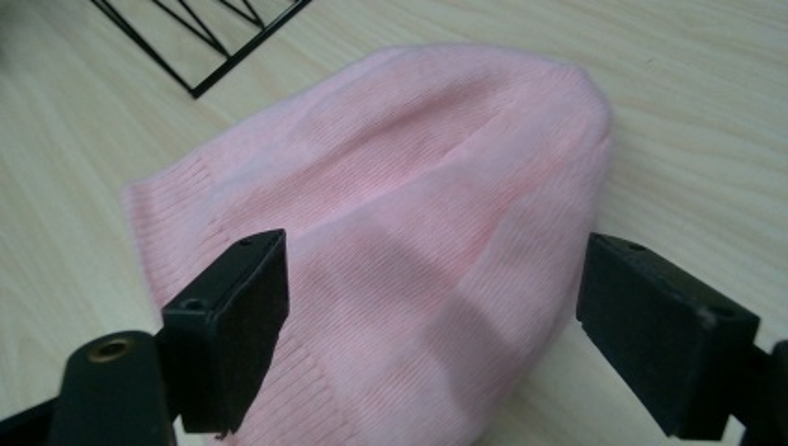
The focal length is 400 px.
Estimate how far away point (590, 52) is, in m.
0.206
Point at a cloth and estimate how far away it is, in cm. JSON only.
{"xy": [422, 168], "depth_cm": 19.7}
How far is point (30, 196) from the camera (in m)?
0.255
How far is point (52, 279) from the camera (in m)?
0.226
